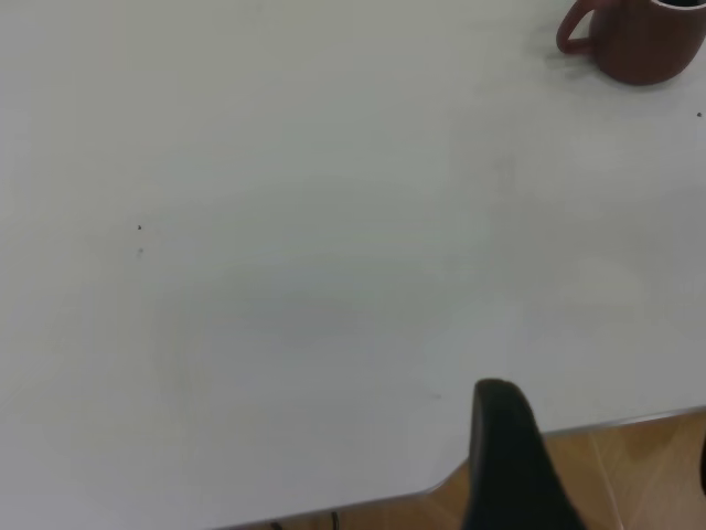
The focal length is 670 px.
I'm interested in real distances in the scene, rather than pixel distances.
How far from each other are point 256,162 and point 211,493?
26.3 cm

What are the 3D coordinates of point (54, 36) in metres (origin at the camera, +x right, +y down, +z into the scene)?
(-0.279, -0.215, 0.622)

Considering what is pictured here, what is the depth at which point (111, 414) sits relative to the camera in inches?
18.57

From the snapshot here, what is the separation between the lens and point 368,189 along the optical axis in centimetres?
55.3

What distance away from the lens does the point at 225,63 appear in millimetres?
609

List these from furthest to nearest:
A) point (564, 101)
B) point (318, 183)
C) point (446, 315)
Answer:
point (564, 101) → point (318, 183) → point (446, 315)

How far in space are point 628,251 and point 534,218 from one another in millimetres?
75

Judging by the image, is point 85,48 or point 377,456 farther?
point 85,48

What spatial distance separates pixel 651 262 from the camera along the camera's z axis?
525 mm

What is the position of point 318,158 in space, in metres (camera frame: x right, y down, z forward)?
(-0.035, -0.096, 0.566)

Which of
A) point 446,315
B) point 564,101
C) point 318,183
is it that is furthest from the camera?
point 564,101

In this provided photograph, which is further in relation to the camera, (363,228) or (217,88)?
(217,88)

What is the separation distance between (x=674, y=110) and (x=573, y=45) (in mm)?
105

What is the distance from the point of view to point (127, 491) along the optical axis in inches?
17.70

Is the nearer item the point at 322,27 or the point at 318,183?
the point at 318,183

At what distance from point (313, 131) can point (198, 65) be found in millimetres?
127

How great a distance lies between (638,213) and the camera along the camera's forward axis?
544 millimetres

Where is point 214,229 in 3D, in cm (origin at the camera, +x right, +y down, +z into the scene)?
(-11.6, -3.5, 53.6)

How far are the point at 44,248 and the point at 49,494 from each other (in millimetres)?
186

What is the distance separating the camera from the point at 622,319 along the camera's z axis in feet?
1.65

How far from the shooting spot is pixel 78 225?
53.6 cm

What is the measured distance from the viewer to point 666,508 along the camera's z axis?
1.24m

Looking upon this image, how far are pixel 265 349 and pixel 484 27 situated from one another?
365 millimetres
